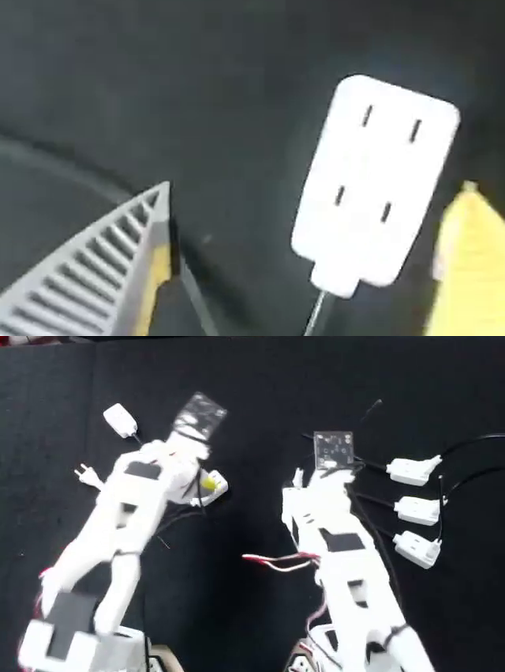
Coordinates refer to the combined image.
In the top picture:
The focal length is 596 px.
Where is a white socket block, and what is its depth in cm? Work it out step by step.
Position in the image: (376, 182)
Edge pixels: (335, 292), (403, 90)
Size in pixels = √((403 − 335)² + (292 − 90)²) = 213 px
Real size ≈ 6.0 cm
Distance = focal length × real size / size in pixels = 596 × 6.0 / 213 = 16.8 cm
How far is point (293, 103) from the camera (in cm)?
17.8
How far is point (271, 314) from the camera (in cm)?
17.4
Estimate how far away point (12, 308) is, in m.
0.091
